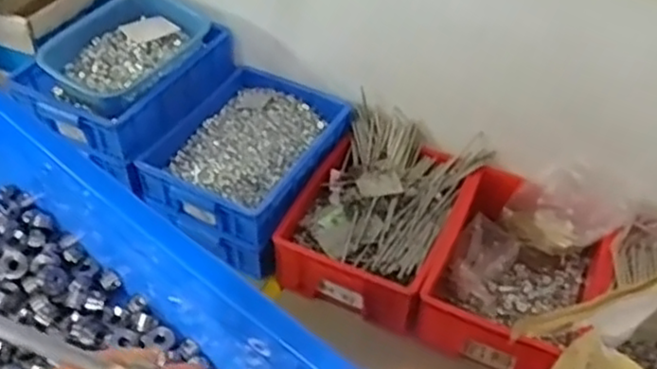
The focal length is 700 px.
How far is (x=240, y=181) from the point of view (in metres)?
1.475

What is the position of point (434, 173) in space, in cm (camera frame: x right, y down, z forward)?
(23.6, -2.4, 156.1)

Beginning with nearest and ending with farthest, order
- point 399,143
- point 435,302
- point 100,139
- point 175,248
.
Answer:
point 175,248 → point 435,302 → point 100,139 → point 399,143

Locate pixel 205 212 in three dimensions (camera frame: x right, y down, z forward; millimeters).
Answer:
(-255, 58, 1453)

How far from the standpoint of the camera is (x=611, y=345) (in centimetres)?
73.9

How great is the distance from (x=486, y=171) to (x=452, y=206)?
0.116 meters

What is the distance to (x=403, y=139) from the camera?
1.648 m

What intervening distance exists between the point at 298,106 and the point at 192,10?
340 millimetres

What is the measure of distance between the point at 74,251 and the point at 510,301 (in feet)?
3.621

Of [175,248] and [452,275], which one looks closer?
[175,248]

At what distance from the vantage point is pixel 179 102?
1.696 meters

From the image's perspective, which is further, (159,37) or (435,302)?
(159,37)

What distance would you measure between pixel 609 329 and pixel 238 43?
125.8 cm

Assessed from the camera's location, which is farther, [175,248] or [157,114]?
[157,114]

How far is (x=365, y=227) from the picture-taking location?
1.425m

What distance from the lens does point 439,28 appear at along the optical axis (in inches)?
61.77

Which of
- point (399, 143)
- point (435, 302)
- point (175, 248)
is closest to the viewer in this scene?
point (175, 248)

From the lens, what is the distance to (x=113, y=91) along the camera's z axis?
1508mm

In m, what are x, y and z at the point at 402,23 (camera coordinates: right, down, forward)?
(0.168, -0.365, 1.577)

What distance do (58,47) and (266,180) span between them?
0.589 meters

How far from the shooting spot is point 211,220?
1.462 m

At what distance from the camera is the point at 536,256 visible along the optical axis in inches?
58.18

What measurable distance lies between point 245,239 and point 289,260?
10.4 centimetres
